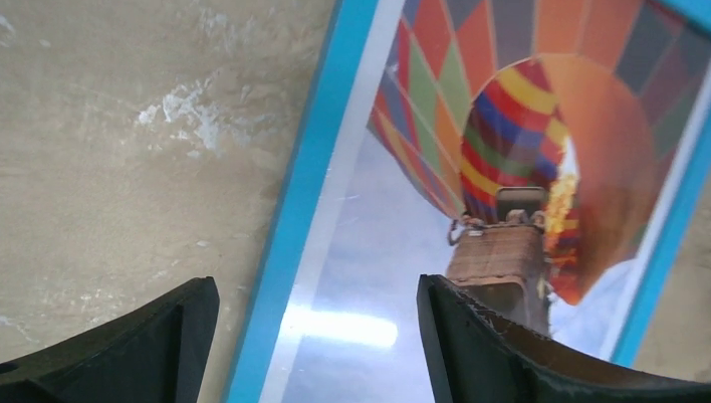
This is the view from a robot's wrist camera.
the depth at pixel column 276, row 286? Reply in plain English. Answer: Depth: 27.0 cm.
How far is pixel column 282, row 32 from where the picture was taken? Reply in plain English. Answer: Pixel column 282, row 32 sits about 25.0 cm away.
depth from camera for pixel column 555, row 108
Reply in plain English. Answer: Close to 32.0 cm.
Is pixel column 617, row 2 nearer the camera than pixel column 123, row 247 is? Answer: no
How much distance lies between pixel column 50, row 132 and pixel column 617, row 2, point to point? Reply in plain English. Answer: They're about 38.1 cm apart.
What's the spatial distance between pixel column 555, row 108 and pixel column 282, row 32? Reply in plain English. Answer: 20.3 cm
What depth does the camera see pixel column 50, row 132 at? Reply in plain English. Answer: 21.9 cm or so.
